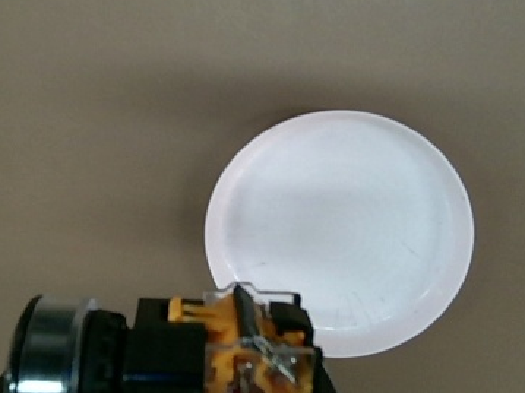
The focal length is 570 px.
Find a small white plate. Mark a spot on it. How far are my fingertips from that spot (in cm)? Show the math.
Where the fingertips would meet: pixel (174, 379), depth ≈ 16.4 cm
Small white plate: pixel (340, 208), depth ≈ 40.1 cm
Ahead = object depth - fingertip depth = 40.1 - 16.4 = 23.7 cm
Right of the fingertips ≈ 10.2 cm
Down from the fingertips ≈ -3.5 cm
Distance = √(ahead² + right² + down²) = √(23.7² + 10.2² + (-3.5)²) = 26.0 cm
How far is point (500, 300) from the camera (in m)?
0.402
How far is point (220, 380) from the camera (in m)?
0.120
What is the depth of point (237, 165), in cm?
39.4
